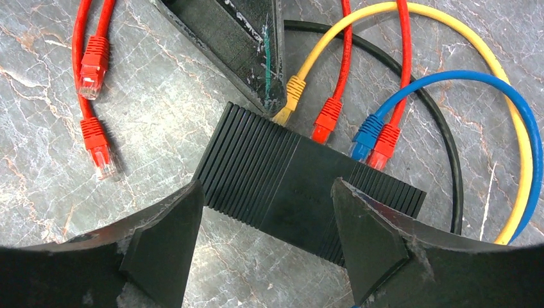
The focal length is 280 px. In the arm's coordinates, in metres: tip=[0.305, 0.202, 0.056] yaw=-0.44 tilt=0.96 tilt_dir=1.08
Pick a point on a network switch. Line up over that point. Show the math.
Network switch: at (301, 185)
Spot straight below the gripper: (264, 184)
Error right in the picture ≈ 0.024 m
Error up in the picture ≈ -0.001 m
Picture right, in the arm's axes = (cos(yaw), sin(yaw)) = (cos(-0.44), sin(-0.44)) = (0.905, -0.426)
Picture up, in the arm's axes = (-sin(yaw), cos(yaw)) = (0.426, 0.905)
Move = error right * picture right + error up * picture up = 0.024 * (0.905, -0.426) + (-0.001) * (0.426, 0.905) = (0.021, -0.011) m
Target = tip + move = (0.305, 0.202) + (0.021, -0.011) = (0.326, 0.191) m
Distance to move = sqrt(0.021^2 + (-0.011)^2) = 0.024 m
Lined up before moving (within 0.02 m)? 0.024 >= 0.02, so no
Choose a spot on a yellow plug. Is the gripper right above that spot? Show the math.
Yellow plug: at (294, 86)
Spot straight below the gripper: (264, 184)
Error right in the picture ≈ 0.020 m
Error up in the picture ≈ 0.065 m
Picture right, in the arm's axes = (cos(yaw), sin(yaw)) = (cos(-0.44), sin(-0.44)) = (0.905, -0.426)
Picture up, in the arm's axes = (-sin(yaw), cos(yaw)) = (0.426, 0.905)
Move = error right * picture right + error up * picture up = 0.020 * (0.905, -0.426) + 0.065 * (0.426, 0.905) = (0.046, 0.050) m
Target = tip + move = (0.305, 0.202) + (0.046, 0.050) = (0.351, 0.252) m
Distance to move = sqrt(0.046^2 + 0.050^2) = 0.068 m
Lined up (within 0.02 m)? 0.068 >= 0.02, so no
